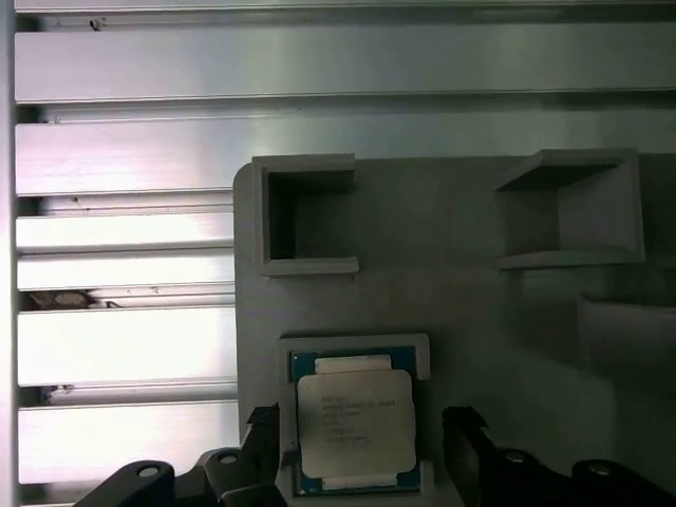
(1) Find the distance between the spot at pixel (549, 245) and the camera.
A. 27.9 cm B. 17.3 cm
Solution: B. 17.3 cm
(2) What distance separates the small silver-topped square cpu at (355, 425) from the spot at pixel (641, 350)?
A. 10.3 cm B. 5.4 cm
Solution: A. 10.3 cm
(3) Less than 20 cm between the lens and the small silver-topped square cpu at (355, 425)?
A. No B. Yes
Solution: B. Yes
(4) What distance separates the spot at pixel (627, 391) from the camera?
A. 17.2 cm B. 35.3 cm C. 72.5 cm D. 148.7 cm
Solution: A. 17.2 cm
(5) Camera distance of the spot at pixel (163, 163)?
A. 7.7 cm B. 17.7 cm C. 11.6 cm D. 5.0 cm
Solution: B. 17.7 cm
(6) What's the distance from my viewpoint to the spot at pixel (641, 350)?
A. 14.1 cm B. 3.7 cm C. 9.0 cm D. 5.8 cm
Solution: A. 14.1 cm
